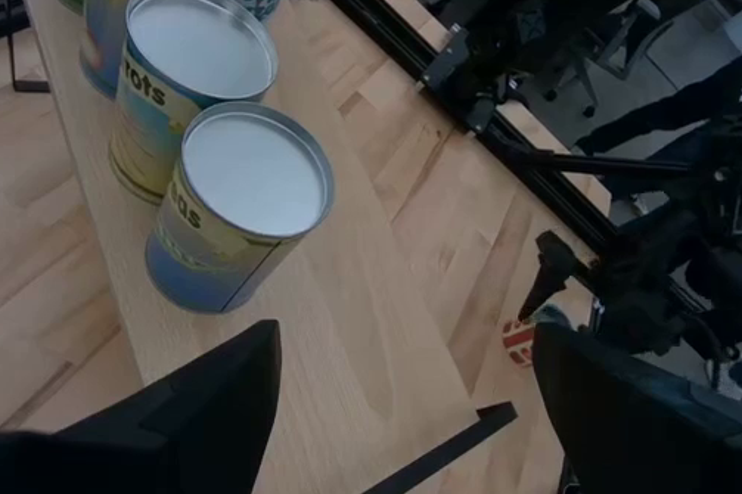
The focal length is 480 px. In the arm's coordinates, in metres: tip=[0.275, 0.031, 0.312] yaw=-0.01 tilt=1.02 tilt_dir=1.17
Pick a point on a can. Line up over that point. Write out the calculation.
Can: pixel (248, 198)
Going straight down, the gripper lands at: (154, 490)
Offset right in the image: about -0.026 m (measured in the arm's xy plane; from this camera angle, the point appears right of the landing spot)
Offset up in the image: about 0.086 m
Image right, in the arm's axes = (cos(yaw), sin(yaw)) = (cos(-0.01), sin(-0.01)) = (1.000, -0.010)
Image up, in the arm's axes = (-sin(yaw), cos(yaw)) = (0.010, 1.000)
Move = offset right * image right + offset up * image up = -0.026 * (1.000, -0.010) + 0.086 * (0.010, 1.000) = (-0.025, 0.086) m
Target = tip + move = (0.275, 0.031) + (-0.025, 0.086) = (0.250, 0.117) m
Length of the move = sqrt((-0.025)^2 + 0.086^2) = 0.090 m
Lined up to begin with (within 0.02 m)? 0.090 >= 0.02, so no
